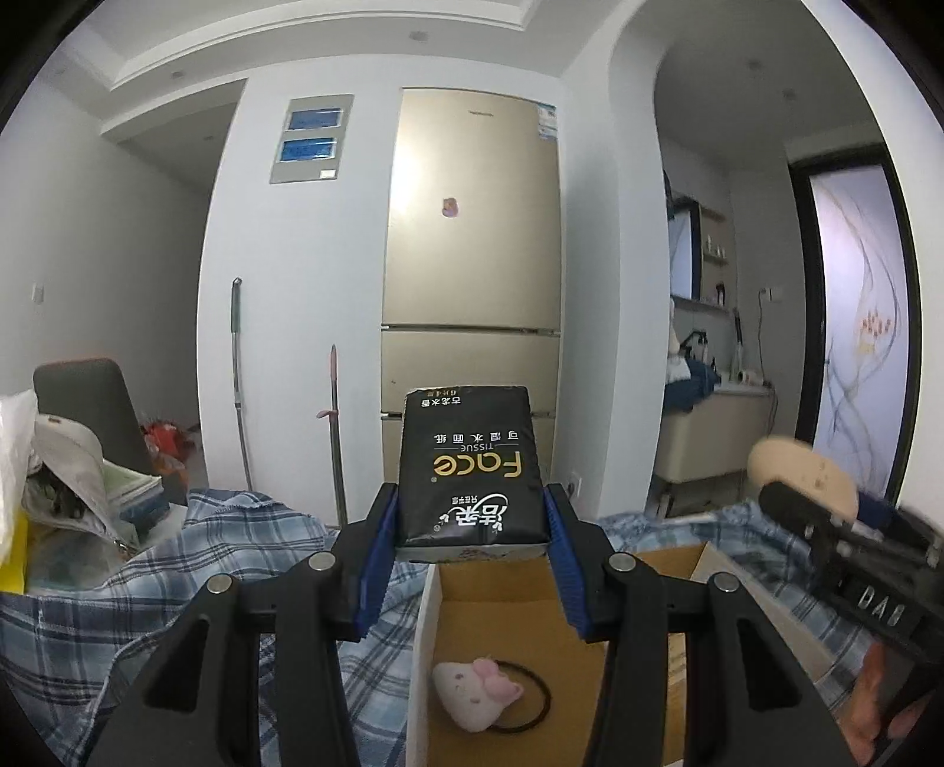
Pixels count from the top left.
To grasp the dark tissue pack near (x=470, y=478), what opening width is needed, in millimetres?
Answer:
45 millimetres
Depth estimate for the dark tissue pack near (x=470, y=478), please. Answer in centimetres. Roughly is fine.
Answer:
11 centimetres
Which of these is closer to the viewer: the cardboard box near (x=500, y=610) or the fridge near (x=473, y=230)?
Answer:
the cardboard box
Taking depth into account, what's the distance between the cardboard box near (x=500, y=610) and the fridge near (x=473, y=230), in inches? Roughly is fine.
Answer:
38 inches
